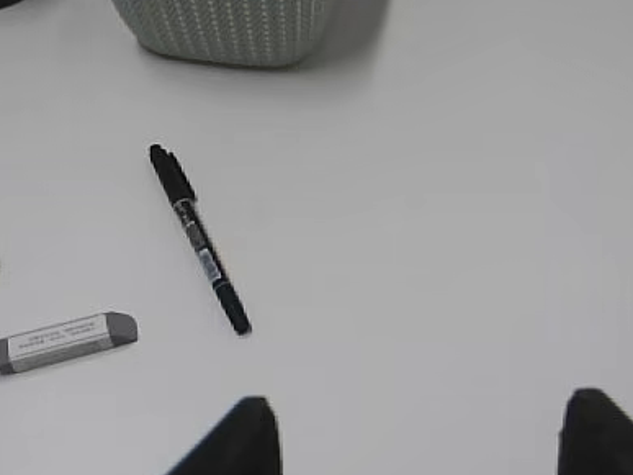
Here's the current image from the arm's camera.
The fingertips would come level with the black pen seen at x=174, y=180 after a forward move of 33 centimetres.
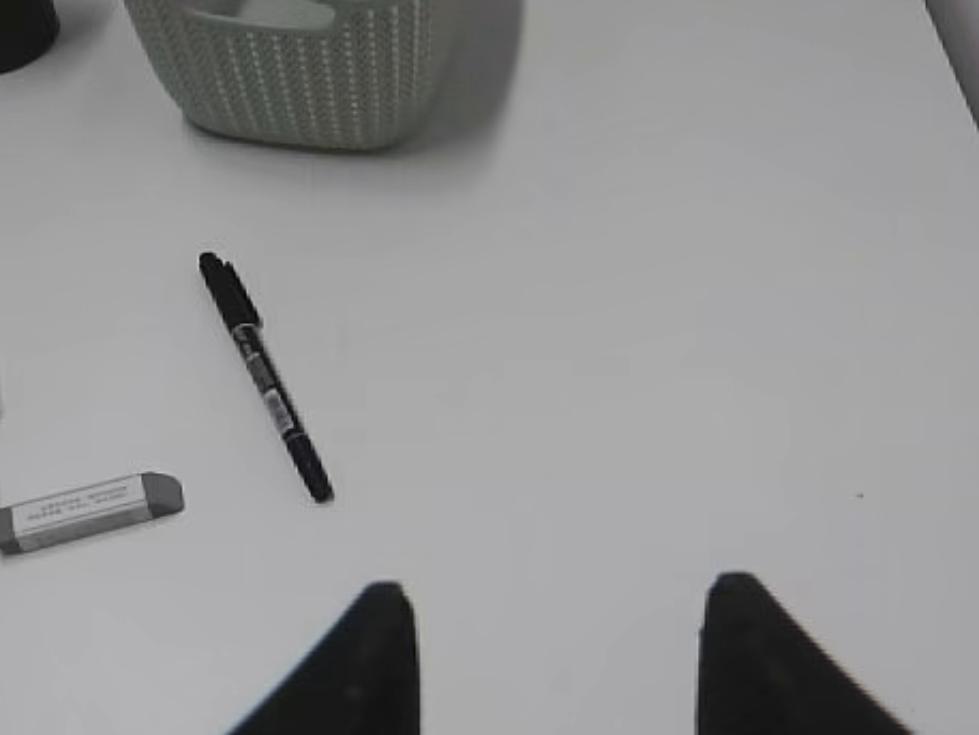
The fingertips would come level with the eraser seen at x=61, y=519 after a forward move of 23 centimetres.
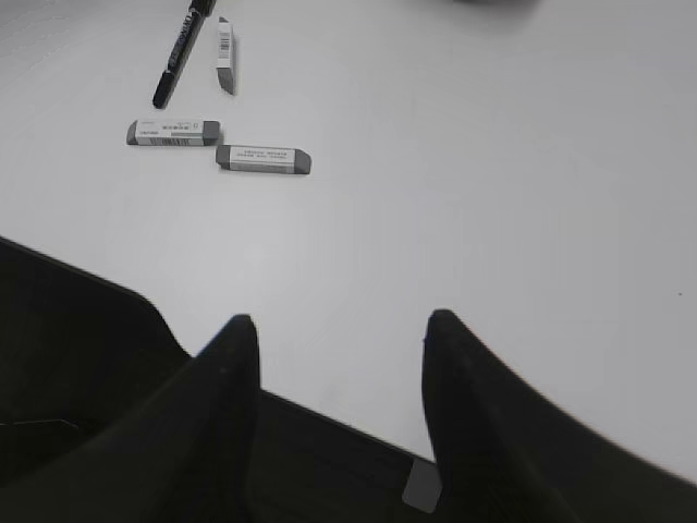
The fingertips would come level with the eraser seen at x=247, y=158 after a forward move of 26 centimetres.
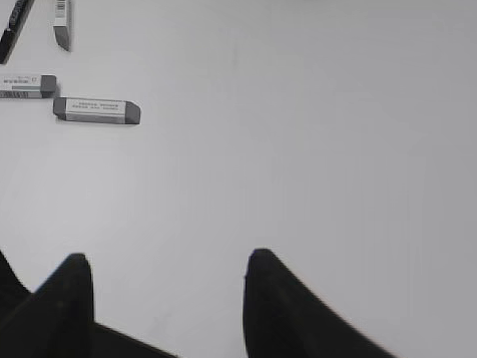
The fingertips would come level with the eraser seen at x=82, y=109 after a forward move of 26 centimetres.
